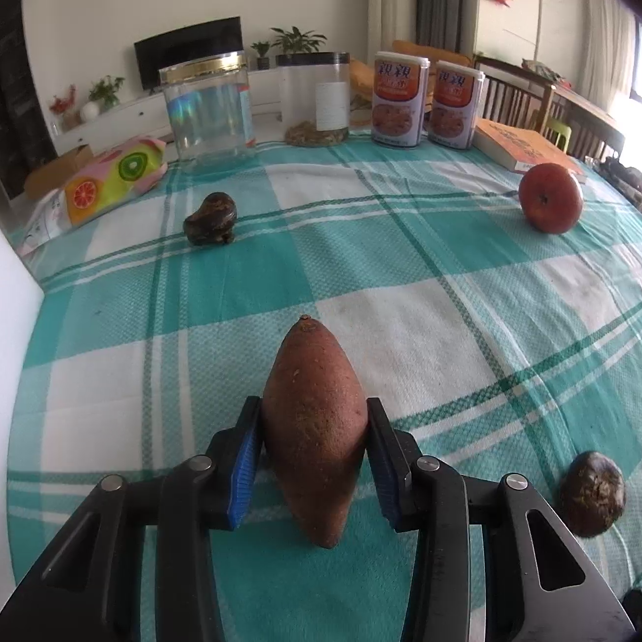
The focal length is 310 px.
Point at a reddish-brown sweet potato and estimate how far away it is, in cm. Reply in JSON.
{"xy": [315, 429], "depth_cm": 9.3}
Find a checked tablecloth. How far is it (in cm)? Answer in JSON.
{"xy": [415, 277], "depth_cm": 17.9}
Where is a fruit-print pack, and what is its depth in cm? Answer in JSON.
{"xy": [115, 177], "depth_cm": 23.7}
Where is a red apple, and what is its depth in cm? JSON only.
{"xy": [551, 197], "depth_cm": 18.3}
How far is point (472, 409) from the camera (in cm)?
12.8
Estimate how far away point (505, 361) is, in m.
0.141
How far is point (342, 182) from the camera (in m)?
0.250
